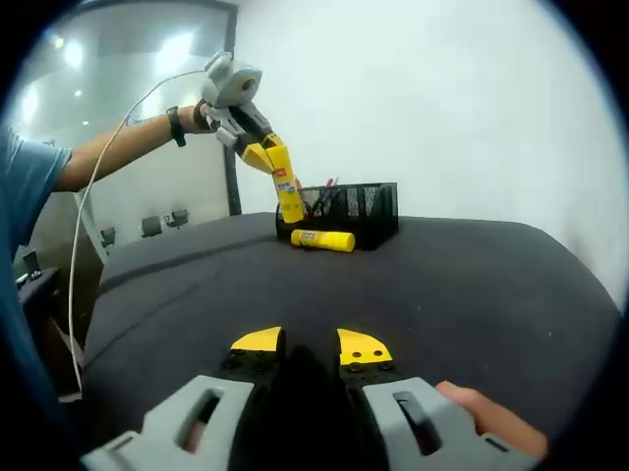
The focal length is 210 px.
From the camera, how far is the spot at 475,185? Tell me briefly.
It's 39.7 centimetres away.

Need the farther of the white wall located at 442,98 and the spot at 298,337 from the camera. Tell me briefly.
Farther: the white wall located at 442,98

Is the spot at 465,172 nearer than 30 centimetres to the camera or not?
no

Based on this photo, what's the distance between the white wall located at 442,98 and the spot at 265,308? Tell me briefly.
Just about 60.7 centimetres.

